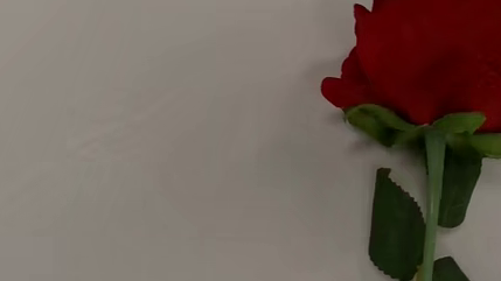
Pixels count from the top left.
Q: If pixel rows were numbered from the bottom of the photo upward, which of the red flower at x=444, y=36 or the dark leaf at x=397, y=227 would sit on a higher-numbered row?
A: the red flower
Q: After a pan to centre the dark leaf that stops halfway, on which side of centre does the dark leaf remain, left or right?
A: right
